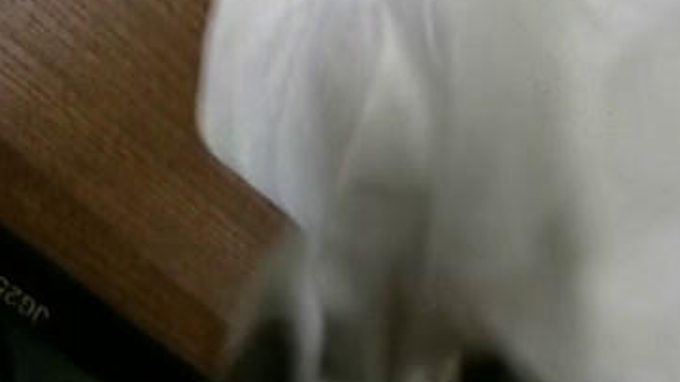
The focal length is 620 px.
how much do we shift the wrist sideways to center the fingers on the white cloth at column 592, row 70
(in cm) Seen from the wrist camera, the white cloth at column 592, row 70 is offset from the fingertips by 5.8 cm right.
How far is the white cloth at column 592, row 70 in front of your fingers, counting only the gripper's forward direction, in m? Moving straight along its axis, the tool tip reaches the level of the white cloth at column 592, row 70 after 0.084 m.
